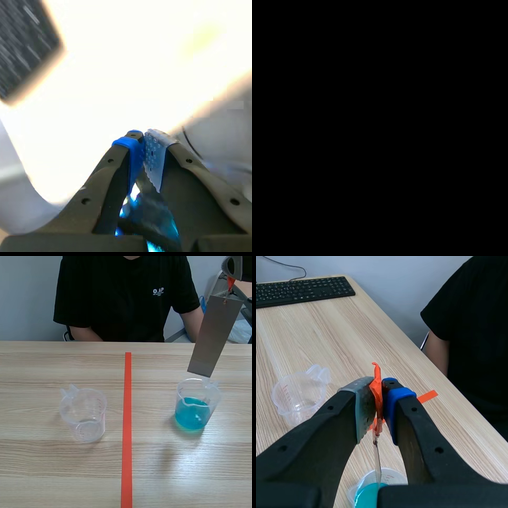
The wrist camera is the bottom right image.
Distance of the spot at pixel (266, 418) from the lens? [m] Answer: 0.44 meters
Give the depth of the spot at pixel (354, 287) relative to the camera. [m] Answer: 0.82 meters
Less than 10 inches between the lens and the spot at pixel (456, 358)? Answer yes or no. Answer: no
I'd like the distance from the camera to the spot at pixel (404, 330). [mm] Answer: 1007 millimeters
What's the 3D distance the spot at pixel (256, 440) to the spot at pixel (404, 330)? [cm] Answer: 78 centimeters
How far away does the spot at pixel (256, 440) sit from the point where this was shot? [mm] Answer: 415 millimeters
